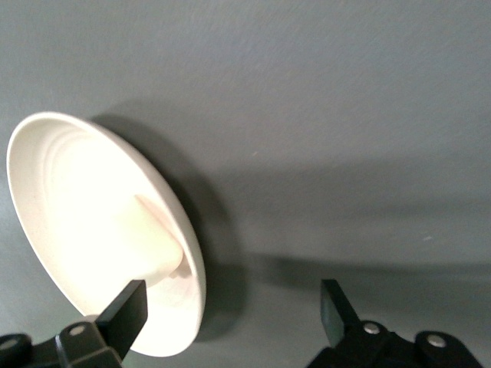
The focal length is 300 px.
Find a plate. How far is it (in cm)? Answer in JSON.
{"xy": [69, 192], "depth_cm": 24.5}
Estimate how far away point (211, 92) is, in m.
0.155
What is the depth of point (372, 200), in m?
0.138
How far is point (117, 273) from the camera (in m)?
0.258
